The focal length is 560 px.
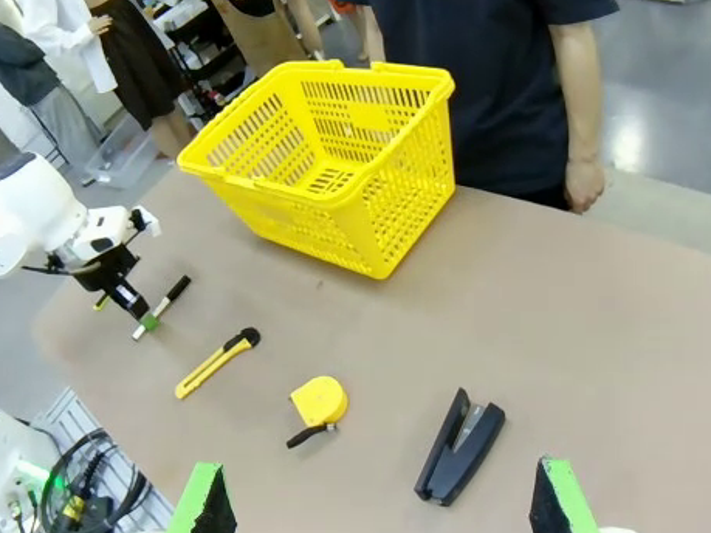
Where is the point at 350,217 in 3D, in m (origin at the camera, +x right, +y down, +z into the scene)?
(-0.005, -0.055, 0.627)

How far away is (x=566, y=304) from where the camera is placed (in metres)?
0.619

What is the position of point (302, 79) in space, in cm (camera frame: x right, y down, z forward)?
(-8.6, -30.0, 86.6)

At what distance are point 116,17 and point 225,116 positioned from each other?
1722 millimetres

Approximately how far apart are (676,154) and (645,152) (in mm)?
130

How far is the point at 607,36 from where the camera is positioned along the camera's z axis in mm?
2640

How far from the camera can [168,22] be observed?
269.3 cm

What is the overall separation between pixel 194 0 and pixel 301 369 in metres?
2.741

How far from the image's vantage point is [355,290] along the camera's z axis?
0.757 m

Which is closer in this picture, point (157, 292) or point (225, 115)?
point (225, 115)

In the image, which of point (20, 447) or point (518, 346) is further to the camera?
point (20, 447)

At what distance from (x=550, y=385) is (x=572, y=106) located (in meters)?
0.514

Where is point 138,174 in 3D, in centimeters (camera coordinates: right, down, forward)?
(-134.2, -58.1, 327.1)

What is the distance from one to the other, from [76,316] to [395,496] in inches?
29.00

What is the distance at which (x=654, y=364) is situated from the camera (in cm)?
52.8

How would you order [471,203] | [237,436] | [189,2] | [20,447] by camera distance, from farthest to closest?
[189,2] > [20,447] > [471,203] > [237,436]

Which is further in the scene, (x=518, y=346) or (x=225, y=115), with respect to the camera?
(x=225, y=115)

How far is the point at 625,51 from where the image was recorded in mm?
2490

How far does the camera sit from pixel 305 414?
0.627 meters

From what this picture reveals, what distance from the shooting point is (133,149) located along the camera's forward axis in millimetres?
3315

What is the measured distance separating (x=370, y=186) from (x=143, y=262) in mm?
561

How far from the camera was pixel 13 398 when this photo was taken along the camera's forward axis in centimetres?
241.3

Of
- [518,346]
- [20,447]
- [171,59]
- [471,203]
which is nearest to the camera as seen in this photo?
[518,346]
